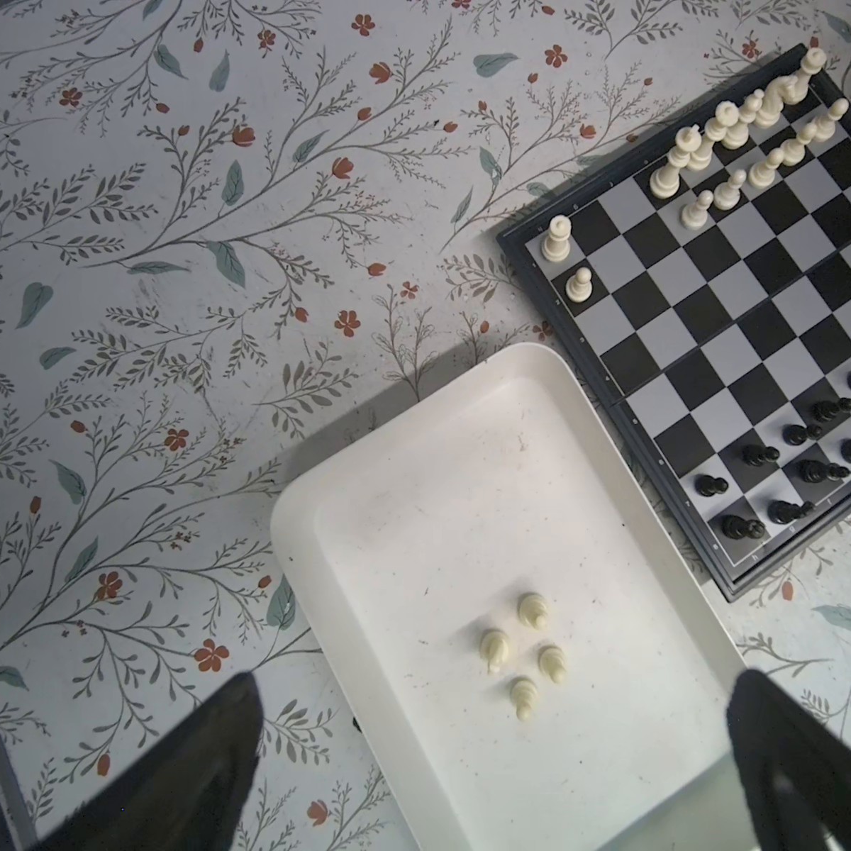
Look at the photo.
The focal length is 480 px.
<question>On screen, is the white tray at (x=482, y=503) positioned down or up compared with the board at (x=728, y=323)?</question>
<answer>down</answer>
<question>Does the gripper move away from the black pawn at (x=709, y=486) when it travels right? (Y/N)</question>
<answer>N</answer>
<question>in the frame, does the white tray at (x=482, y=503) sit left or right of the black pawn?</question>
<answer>left</answer>
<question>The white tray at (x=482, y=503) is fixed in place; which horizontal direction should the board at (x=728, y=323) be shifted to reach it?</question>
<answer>left</answer>
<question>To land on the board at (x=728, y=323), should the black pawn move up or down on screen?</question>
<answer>up</answer>
